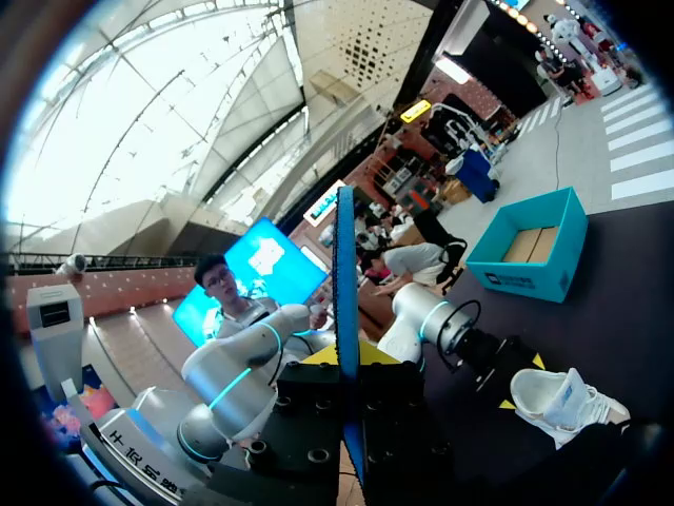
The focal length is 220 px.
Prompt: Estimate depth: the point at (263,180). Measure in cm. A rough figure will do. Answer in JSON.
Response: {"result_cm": 591}

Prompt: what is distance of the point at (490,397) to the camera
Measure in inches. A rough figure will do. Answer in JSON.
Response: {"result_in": 15}

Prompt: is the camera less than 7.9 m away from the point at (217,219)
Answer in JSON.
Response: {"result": true}

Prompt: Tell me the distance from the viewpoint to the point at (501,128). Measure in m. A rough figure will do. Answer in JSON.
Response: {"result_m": 4.40}

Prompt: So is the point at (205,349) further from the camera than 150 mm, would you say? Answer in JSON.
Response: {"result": true}

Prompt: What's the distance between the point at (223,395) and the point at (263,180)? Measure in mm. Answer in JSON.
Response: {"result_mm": 6629}

